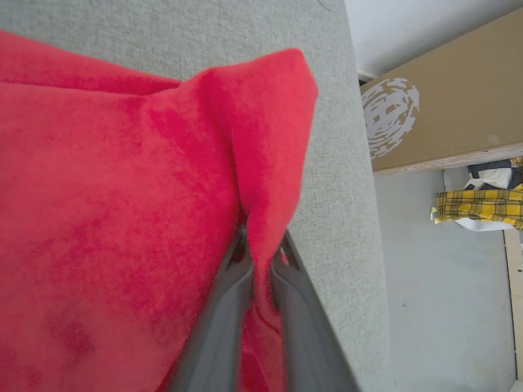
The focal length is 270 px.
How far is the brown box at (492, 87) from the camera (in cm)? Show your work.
Actual size ≈ 25.3 cm
Edge pixels: (483, 26), (504, 157)
Size in pixels = √((504 - 483)² + (157 - 26)²) = 133 px
Distance = focal length · actual size / size in pixels = 270 · 25.3 / 133 = 51.4 cm
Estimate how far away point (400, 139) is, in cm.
63.3
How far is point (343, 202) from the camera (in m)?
0.201
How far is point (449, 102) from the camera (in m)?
0.544
